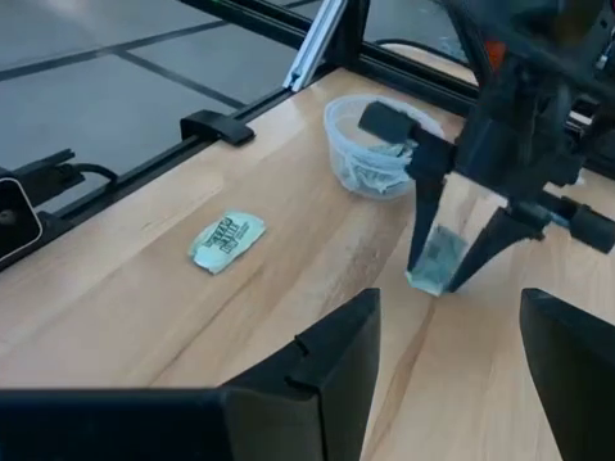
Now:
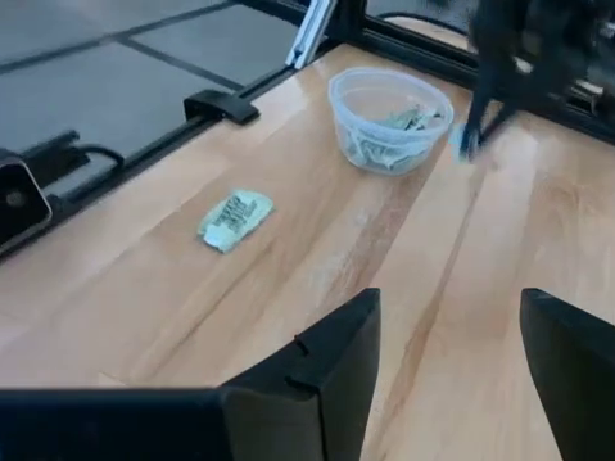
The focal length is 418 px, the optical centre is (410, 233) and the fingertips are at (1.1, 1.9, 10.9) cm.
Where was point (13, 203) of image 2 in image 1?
[4, 220]
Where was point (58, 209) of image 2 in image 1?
[49, 227]
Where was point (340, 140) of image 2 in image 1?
[334, 164]
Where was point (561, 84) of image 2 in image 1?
[552, 116]
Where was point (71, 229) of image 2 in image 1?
[60, 247]
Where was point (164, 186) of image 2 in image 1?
[157, 206]
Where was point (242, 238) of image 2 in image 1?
[233, 260]
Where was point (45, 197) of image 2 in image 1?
[37, 214]
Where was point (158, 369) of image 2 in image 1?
[149, 383]
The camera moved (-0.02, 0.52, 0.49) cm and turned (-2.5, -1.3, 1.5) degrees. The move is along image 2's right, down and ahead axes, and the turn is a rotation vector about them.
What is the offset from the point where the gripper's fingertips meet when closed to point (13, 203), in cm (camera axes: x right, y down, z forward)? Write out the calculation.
Match in image 1: (4, 220)
Lens distortion: small
With the camera's turn undone = (4, 220) rotated by (2.5, 1.3, -1.5) degrees = (21, 212)
Parallax in y = 212 - 203 = 9 px, too small to triangulate
Depth by eye ~ 21.7 cm
Right of the camera ~ -20.9 cm
Down from the camera ~ -1.6 cm
From the fingertips = (right, down, depth) - fingertips = (-20.9, -1.6, 21.7) - (1.1, 1.9, 10.9) = (-22.0, -3.5, 10.8) cm
Between the fingers? no
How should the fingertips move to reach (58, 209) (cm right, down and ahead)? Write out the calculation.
Match in image 1: (49, 227)
Lens distortion: small
With the camera's turn undone = (49, 227) rotated by (2.5, 1.3, -1.5) degrees = (65, 218)
Parallax in y = 218 - 209 = 9 px, too small to triangulate
Depth by eye ~ 24.4 cm
Right of the camera ~ -20.8 cm
Down from the camera ~ -1.4 cm
From the fingertips = (right, down, depth) - fingertips = (-20.8, -1.4, 24.4) - (1.1, 1.9, 10.9) = (-21.9, -3.3, 13.5) cm
Between the fingers? no
